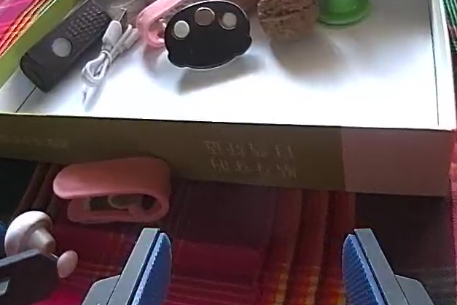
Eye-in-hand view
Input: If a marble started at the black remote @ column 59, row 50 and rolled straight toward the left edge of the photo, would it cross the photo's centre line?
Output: no
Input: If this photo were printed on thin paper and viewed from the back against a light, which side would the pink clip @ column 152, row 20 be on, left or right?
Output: right
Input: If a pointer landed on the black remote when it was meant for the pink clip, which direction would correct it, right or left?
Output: right
